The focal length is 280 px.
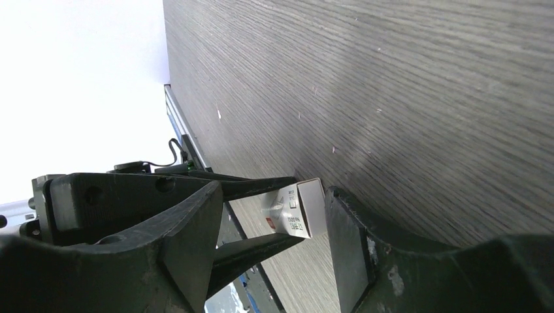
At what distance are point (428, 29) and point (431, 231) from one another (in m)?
0.070

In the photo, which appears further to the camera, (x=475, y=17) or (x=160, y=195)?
(x=160, y=195)

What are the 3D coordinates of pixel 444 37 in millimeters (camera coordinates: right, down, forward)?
(51, -37, 86)

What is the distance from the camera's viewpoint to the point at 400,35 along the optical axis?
99mm

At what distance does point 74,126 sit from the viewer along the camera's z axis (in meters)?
0.609

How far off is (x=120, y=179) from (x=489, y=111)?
0.459ft

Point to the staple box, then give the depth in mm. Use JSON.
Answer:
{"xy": [302, 208], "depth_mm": 152}

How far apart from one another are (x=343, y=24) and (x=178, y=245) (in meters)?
0.109

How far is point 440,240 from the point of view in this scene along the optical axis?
0.100 meters

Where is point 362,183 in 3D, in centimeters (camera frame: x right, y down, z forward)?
(3.9, 1.2, 13.0)

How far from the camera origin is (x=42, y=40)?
506 mm

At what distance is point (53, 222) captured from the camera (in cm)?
11.5

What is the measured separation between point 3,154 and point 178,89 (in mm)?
408

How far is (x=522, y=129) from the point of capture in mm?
73

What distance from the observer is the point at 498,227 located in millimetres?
82

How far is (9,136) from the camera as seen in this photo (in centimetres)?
56.3

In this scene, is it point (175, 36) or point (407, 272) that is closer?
point (407, 272)
